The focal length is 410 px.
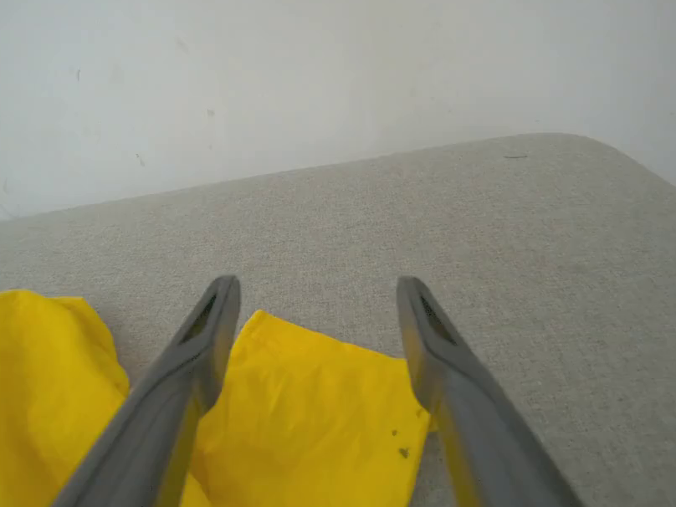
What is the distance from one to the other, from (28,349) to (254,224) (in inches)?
7.35

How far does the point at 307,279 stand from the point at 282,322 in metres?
0.046

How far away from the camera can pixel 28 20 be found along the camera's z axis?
0.467 m

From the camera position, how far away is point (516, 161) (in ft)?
1.297

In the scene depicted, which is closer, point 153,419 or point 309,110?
point 153,419

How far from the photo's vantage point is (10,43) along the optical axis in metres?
0.481

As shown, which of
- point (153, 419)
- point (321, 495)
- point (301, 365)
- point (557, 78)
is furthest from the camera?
point (557, 78)

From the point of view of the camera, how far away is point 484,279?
0.265 meters

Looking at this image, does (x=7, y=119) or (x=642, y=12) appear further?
(x=7, y=119)

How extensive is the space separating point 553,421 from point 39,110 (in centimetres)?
67.2

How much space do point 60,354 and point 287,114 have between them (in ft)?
1.406

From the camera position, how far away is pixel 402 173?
40.4 centimetres

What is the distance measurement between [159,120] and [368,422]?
1.699ft

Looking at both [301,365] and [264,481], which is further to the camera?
[301,365]

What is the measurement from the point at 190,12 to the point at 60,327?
1.370 feet

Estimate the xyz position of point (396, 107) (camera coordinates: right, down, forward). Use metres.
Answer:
(0.078, -0.196, 0.550)

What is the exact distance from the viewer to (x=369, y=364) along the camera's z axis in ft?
0.678

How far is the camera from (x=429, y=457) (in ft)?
0.606

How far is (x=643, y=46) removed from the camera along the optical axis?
0.506 metres

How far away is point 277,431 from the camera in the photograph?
18.4 centimetres

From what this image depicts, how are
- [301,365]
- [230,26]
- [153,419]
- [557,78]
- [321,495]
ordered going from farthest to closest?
[557,78]
[230,26]
[301,365]
[321,495]
[153,419]

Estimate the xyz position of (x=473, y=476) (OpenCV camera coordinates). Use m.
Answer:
(0.020, 0.034, 0.065)

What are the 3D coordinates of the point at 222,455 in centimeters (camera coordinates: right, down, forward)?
(-5.1, 8.8, 18.0)
